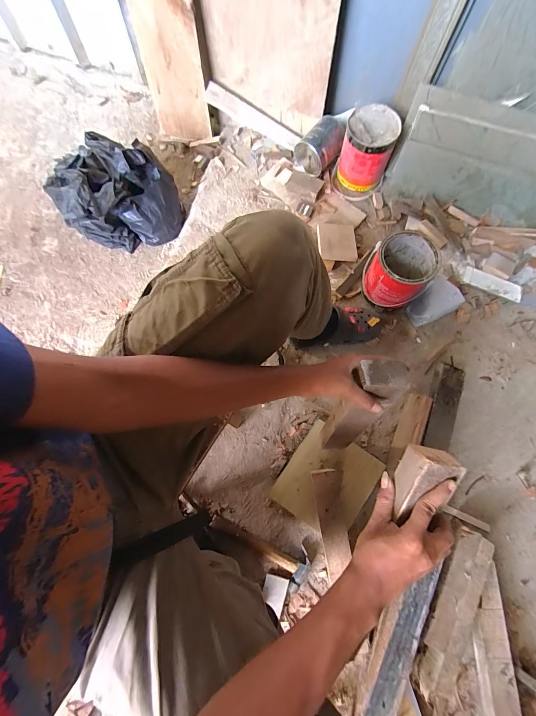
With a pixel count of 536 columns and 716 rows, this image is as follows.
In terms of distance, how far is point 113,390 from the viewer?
0.277 m

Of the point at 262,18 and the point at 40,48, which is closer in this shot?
the point at 262,18

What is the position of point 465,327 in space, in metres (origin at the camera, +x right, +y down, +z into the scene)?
(0.581, -0.084, 0.851)

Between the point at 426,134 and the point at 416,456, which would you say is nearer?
the point at 416,456

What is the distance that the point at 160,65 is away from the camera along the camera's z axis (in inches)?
37.84

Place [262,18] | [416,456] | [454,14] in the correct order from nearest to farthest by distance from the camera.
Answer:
[416,456]
[454,14]
[262,18]

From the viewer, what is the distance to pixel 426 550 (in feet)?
1.032

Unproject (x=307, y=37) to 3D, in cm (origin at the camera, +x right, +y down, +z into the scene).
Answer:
(11.3, -87.4, 86.6)

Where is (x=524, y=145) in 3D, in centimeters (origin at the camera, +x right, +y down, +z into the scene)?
(73.1, -59.5, 85.4)

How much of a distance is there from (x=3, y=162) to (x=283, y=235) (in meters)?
1.268

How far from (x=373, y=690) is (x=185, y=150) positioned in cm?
155.0

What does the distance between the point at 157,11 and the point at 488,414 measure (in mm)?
1409

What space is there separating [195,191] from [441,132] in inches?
30.19

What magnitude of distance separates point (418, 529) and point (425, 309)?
0.634 meters

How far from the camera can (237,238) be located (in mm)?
335

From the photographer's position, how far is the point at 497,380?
2.628 feet

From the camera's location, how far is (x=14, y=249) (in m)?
0.957

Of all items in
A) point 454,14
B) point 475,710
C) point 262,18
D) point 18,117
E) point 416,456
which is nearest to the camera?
point 416,456

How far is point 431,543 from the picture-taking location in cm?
32.2

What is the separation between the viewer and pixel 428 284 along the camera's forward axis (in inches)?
28.96

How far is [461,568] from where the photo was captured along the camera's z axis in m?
0.600

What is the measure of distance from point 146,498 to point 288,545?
17.22 inches

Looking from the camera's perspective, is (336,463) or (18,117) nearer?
(336,463)
